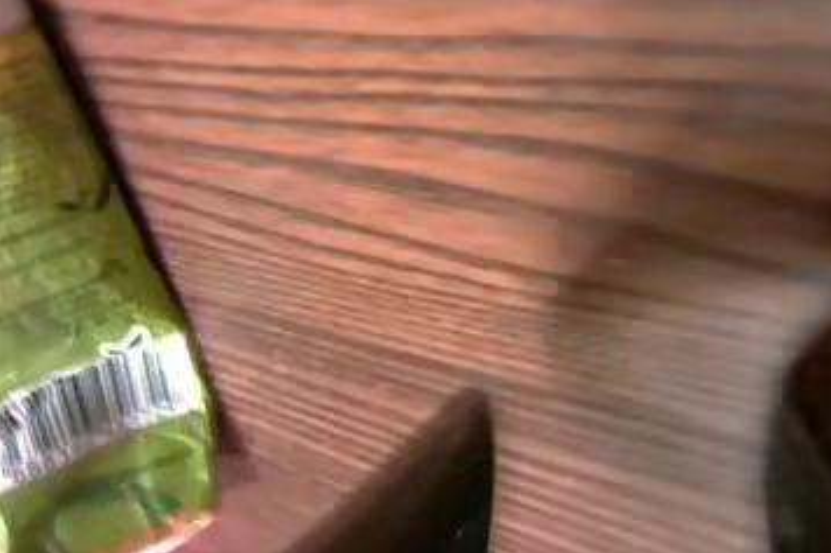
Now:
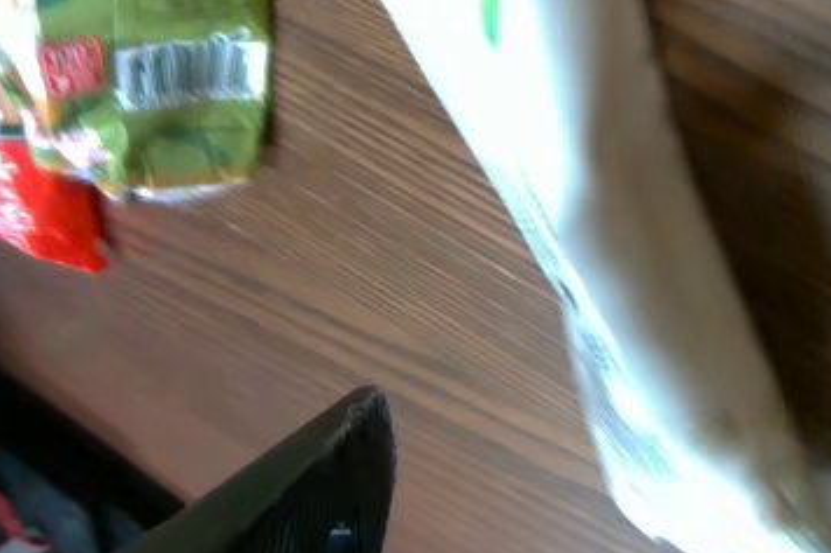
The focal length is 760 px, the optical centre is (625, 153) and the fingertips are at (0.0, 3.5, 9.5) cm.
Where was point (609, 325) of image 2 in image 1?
out of view
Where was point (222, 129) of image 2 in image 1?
[158, 463]
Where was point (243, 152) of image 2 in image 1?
[195, 483]
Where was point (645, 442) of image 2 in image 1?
out of view
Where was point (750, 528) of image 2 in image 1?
out of view
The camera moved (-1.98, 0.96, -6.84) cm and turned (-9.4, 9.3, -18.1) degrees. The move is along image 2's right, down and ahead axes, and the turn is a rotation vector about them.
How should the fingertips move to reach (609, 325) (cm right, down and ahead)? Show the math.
Match in image 1: out of view, so can't triangulate
Estimated depth ≈ 14.5 cm
Right of the camera = (x - centre x) × depth / focal length = (609 - 625) × 14.5 / 760 = -0.3 cm
Down from the camera = (y - centre y) × depth / focal length = (325 - 153) × 14.5 / 760 = 3.3 cm
From the fingertips = (right, down, depth) - fingertips = (-0.3, 3.3, 14.5) - (0.0, 3.5, 9.5) = (-0.3, -0.2, 5.0) cm
Between the fingers? no
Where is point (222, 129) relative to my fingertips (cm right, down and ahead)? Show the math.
Match in image 1: (158, 463)
Lens distortion: small
Without the rotation = (158, 463) rotated by (9.4, -9.3, 18.1) degrees = (-72, 166)
Parallax in x = -72 - 222 = -294 px
Pixels from centre = -72 - 625 = -697 px
Depth = (focal length × move right - pixels from centre × move ahead) / parallax = (760 × (-1.98) - (-697) × (-6.84)) / (-294) = (-1504.8 - 4767.48) / (-294) = -6272.28 / (-294) = 21.3 cm
Right of the camera = (x - centre x) × depth / focal length = (222 - 625) × 21.3 / 760 = -11.3 cm
Down from the camera = (y - centre y) × depth / focal length = (129 - 153) × 21.3 / 760 = -0.7 cm
From the fingertips = (right, down, depth) - fingertips = (-11.3, -0.7, 21.3) - (0.0, 3.5, 9.5) = (-11.3, -4.2, 11.8) cm
Between the fingers? no
